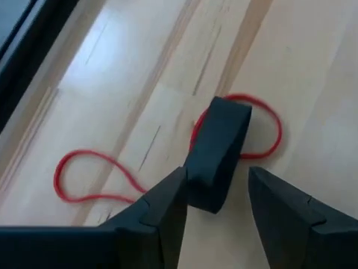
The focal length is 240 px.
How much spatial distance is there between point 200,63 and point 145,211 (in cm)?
10.2

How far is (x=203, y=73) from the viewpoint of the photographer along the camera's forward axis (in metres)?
0.141

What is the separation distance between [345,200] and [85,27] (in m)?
0.197

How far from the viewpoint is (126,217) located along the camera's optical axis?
0.063 metres

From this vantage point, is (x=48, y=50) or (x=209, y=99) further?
(x=48, y=50)

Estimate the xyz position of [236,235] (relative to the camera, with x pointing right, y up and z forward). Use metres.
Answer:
(0.027, -0.048, 0.113)

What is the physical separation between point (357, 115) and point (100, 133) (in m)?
0.142

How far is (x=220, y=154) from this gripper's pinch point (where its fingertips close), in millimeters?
11

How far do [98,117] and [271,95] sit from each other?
0.347ft

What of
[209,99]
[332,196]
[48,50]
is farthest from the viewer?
[48,50]

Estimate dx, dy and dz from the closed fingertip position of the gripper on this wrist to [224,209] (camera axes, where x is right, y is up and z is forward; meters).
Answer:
(0.003, -0.017, 0.010)

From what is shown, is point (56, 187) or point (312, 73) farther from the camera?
point (56, 187)

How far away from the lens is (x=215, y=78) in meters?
0.138

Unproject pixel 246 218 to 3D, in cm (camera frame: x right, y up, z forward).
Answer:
(3.3, -4.0, 11.4)

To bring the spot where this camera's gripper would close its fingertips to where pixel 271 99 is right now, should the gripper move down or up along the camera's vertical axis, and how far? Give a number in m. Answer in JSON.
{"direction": "up", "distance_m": 0.039}

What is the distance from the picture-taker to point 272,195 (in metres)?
0.077

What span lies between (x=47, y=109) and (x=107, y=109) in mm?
48

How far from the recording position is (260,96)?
127 millimetres

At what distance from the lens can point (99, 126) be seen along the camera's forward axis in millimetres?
156

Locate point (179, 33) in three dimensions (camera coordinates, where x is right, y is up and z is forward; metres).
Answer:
(0.001, 0.064, 0.154)

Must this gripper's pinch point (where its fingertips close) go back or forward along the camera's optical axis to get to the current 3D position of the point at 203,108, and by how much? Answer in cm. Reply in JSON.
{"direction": "forward", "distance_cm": 2.7}

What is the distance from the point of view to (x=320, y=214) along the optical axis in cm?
6.1

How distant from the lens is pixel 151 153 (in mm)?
139

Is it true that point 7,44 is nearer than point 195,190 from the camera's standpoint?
No

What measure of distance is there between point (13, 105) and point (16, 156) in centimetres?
3.9

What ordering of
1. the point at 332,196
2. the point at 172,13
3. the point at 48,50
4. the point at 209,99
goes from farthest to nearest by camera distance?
1. the point at 48,50
2. the point at 172,13
3. the point at 209,99
4. the point at 332,196

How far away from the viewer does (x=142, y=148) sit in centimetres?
14.2
